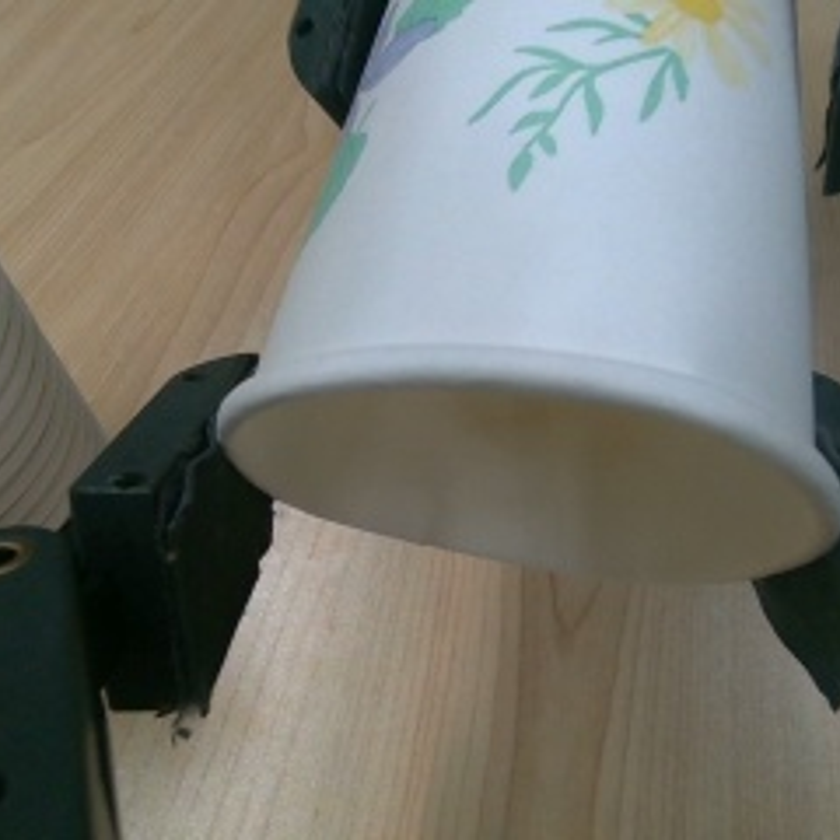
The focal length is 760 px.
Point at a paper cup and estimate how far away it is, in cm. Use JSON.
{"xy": [554, 183], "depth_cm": 6.6}
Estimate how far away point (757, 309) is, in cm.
6.8
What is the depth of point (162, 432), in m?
0.084
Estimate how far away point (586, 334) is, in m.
0.061
